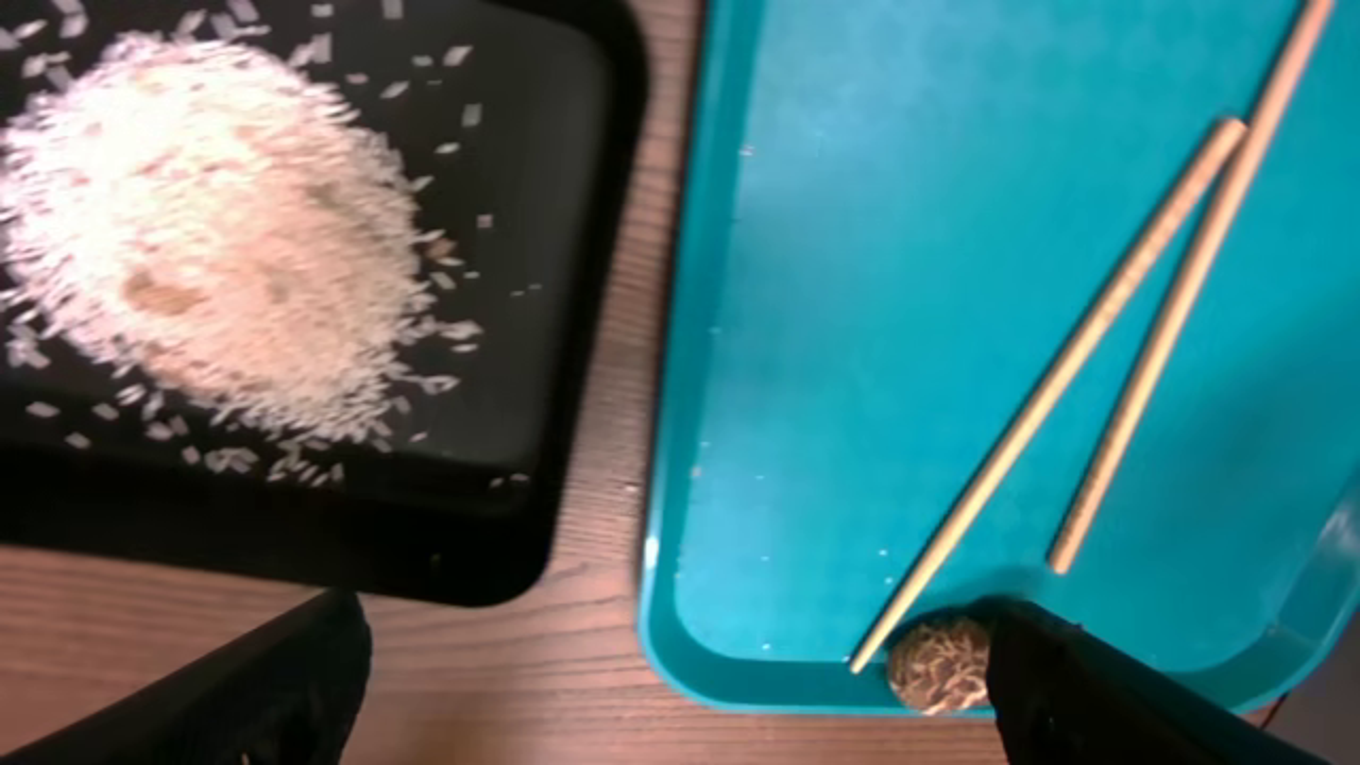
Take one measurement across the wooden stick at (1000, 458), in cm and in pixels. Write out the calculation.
True size ≈ 24.1 cm
Opposite edges: (853, 670), (1238, 120)
Size in pixels = √((1238 − 853)² + (670 − 120)²) = 671 px
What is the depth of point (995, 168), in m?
0.223
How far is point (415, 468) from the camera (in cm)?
24.2
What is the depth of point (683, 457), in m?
0.244
